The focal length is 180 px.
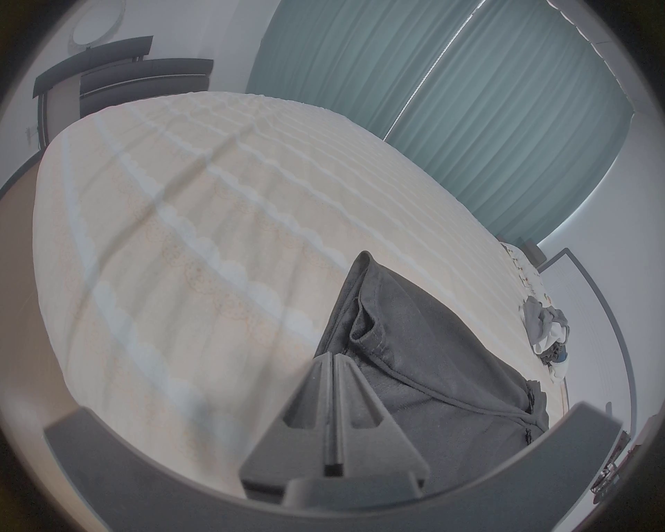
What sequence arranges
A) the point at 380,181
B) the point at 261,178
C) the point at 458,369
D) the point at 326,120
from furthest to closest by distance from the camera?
the point at 326,120
the point at 380,181
the point at 261,178
the point at 458,369

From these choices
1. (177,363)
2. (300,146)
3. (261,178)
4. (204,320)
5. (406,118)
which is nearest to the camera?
(177,363)

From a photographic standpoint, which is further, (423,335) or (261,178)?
(261,178)

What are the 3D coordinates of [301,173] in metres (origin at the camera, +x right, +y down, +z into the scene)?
(-0.042, -0.130, 0.232)

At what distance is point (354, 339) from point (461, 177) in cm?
168.1

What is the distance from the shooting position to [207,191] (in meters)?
0.138

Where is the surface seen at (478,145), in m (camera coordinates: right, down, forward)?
(1.130, -0.933, 0.970)

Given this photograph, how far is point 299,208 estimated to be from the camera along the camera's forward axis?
187mm

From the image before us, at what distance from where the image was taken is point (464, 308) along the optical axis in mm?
230

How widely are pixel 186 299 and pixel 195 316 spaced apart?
0.013m

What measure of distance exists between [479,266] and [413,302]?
38.3 centimetres

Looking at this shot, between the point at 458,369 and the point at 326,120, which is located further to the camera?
the point at 326,120

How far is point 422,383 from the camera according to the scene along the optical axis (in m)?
0.115

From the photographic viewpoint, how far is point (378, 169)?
0.426 meters

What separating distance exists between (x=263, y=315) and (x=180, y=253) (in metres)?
0.072

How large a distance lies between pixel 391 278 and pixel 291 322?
0.097 metres

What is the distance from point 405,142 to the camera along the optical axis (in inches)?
47.96

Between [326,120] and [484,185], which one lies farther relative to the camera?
[484,185]

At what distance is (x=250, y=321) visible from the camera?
0.103 m

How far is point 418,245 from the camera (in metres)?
0.266

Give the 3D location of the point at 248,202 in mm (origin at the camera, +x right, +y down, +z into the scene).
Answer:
(-79, -61, 155)

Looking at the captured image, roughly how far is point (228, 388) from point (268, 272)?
8.1 centimetres

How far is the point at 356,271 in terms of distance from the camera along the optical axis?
15.6cm
